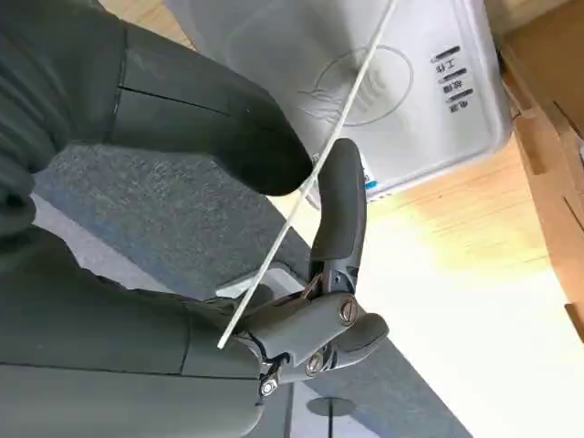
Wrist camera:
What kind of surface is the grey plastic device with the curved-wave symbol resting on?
It is resting on a light wooden surface.
How far is the surface at (373, 290) located from the grey card reader near (392, 82), in millimetres?
Approximately 157 millimetres
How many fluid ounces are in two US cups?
There are 16 US fluid ounces in two US cups.
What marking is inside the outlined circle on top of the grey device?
There are curved lines like a wireless signal symbol inside the circle.
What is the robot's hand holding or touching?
It is touching a thin, pale, straight stick.
